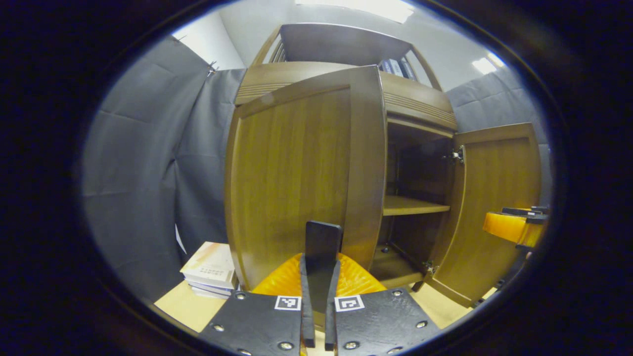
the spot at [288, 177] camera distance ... 5.3 inches
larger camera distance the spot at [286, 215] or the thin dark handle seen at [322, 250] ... the spot at [286, 215]
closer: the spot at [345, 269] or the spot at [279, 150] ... the spot at [345, 269]
